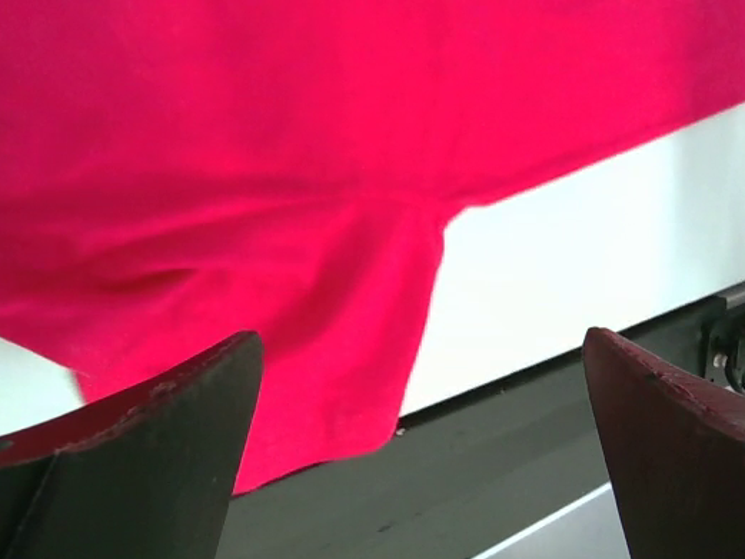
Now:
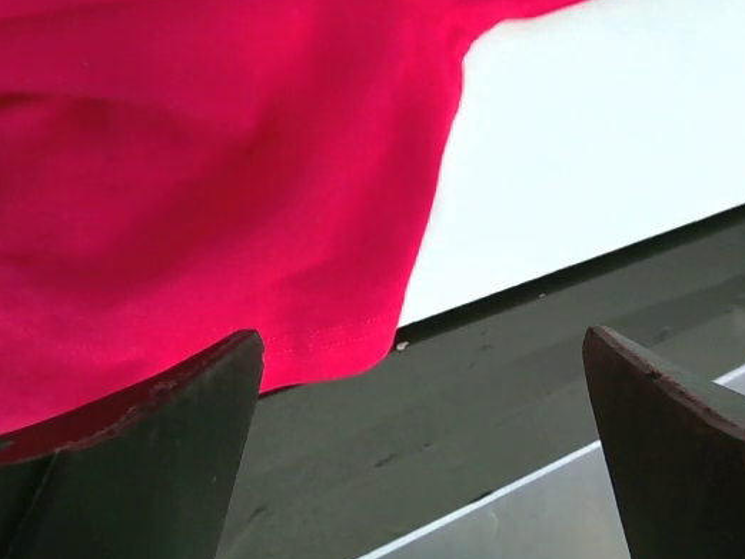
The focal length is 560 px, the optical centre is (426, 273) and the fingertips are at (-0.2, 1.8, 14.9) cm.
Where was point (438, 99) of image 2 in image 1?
[428, 259]
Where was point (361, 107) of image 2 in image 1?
[378, 267]
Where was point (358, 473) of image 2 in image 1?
[365, 538]
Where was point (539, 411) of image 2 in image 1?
[505, 485]
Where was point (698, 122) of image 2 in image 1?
[608, 262]
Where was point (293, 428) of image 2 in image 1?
[319, 498]
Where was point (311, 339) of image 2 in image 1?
[338, 425]
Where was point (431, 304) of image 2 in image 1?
[423, 400]
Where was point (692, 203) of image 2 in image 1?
[611, 319]
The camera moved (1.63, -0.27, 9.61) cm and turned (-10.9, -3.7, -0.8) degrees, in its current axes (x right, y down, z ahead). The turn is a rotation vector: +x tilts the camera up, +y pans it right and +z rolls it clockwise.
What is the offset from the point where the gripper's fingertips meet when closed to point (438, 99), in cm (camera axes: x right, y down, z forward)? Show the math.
Same point in image 1: (428, 259)
Lens distortion: small
Corrected for the turn = (428, 259) rotated by (10.9, 3.7, 0.8) degrees = (466, 151)
Parallax in y = 151 - 99 = 52 px
Pixels from centre = 151 - 273 = -122 px
Depth = (focal length * move down - pixels from centre * move ahead) / parallax = (560 * (-0.27) - (-122) * 9.61) / 52 = (-151.2 - (-1172.42)) / 52 = 1021.22 / 52 = 19.6 cm
Right of the camera = (x - centre x) * depth / focal length = (438 - 426) * 19.6 / 560 = 0.4 cm
Down from the camera = (y - centre y) * depth / focal length = (99 - 273) * 19.6 / 560 = -6.1 cm
Offset = (right, down, depth) - fingertips = (0.4, -6.1, 19.6) - (-0.2, 1.8, 14.9) = (0.6, -7.9, 4.7) cm
Between the fingers? no
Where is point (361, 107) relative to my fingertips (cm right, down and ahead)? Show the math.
Same point in image 1: (378, 267)
Lens distortion: small
Corrected for the turn = (378, 267) rotated by (10.9, 3.7, 0.8) degrees = (415, 159)
Parallax in x = 415 - 361 = 54 px
Pixels from centre = 415 - 426 = -11 px
Depth = (focal length * move right - pixels from centre * move ahead) / parallax = (560 * 1.63 - (-11) * 9.61) / 54 = (912.8 - (-105.71)) / 54 = 1018.51 / 54 = 18.9 cm
Right of the camera = (x - centre x) * depth / focal length = (361 - 426) * 18.9 / 560 = -2.2 cm
Down from the camera = (y - centre y) * depth / focal length = (107 - 273) * 18.9 / 560 = -5.6 cm
Offset = (right, down, depth) - fingertips = (-2.2, -5.6, 18.9) - (-0.2, 1.8, 14.9) = (-2.0, -7.4, 4.0) cm
Between the fingers? no
